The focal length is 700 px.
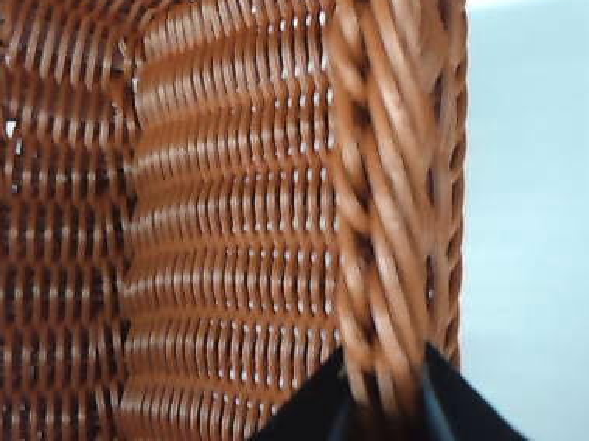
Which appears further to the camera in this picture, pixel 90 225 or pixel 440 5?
pixel 90 225

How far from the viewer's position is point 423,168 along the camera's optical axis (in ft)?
0.373

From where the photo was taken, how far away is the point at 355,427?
0.359ft

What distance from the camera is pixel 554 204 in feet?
1.033

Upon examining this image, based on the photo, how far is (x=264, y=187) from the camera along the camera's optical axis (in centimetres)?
22.0

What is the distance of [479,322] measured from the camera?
31.3cm

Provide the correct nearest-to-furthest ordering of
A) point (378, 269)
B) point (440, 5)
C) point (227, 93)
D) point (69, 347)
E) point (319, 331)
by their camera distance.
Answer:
point (378, 269) < point (440, 5) < point (319, 331) < point (227, 93) < point (69, 347)

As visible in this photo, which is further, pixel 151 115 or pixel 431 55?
pixel 151 115

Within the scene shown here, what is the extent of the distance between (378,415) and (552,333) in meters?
0.210

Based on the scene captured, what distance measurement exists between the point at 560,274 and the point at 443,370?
209 millimetres

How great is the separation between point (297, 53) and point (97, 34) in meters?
0.089

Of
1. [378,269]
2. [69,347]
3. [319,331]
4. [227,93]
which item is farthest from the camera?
[69,347]

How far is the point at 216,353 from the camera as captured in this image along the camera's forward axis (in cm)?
23.0

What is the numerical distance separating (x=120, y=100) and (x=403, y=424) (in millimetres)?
197

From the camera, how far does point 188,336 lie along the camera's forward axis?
24.1cm

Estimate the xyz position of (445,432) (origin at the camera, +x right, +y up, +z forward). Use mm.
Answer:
(21, -29, 94)

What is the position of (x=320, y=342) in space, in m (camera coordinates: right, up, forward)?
(0.007, -0.035, 0.199)

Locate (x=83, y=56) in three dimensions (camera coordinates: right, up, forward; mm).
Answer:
(-75, 59, 266)

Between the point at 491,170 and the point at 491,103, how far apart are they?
39 mm

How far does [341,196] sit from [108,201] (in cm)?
17.2

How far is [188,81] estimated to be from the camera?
0.251 meters

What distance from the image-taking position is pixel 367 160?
112 millimetres
